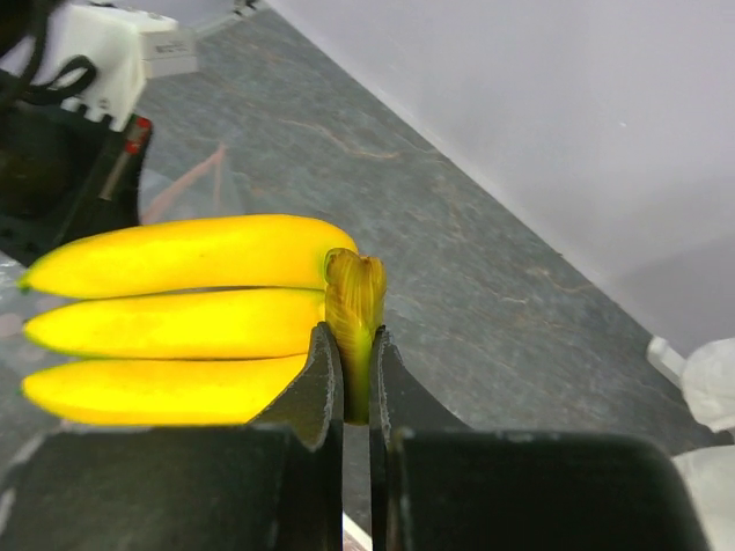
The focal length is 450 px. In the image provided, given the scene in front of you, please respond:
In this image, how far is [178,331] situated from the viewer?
0.599ft

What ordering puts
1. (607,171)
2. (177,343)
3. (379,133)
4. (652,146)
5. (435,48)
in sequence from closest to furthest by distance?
(177,343) < (652,146) < (607,171) < (435,48) < (379,133)

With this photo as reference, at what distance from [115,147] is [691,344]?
720 mm

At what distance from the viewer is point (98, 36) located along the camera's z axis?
230 mm

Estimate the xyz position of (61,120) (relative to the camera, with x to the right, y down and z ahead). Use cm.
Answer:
(-16.2, -8.2, 23.6)

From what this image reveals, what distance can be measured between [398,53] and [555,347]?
471mm

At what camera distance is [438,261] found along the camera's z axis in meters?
0.613

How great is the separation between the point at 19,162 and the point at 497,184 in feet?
1.973

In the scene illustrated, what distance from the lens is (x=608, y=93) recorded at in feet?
1.668

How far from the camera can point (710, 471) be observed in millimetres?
405

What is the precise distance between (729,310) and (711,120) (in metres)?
0.249

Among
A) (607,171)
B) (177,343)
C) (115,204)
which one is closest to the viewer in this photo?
(177,343)

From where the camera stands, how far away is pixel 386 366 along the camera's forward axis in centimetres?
10.8

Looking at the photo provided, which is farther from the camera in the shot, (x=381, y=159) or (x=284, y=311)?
(x=381, y=159)

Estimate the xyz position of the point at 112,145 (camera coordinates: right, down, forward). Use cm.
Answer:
(-13.3, -6.8, 23.3)

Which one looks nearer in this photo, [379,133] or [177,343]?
[177,343]

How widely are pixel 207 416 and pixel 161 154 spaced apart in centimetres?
50.3

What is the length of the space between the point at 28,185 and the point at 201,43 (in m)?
0.570

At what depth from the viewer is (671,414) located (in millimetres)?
596

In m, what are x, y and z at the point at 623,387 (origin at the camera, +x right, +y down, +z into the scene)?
(0.340, 0.148, 0.597)

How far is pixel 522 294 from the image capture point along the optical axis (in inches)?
24.49

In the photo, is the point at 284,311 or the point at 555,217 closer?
the point at 284,311

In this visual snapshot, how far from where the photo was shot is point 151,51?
0.767ft
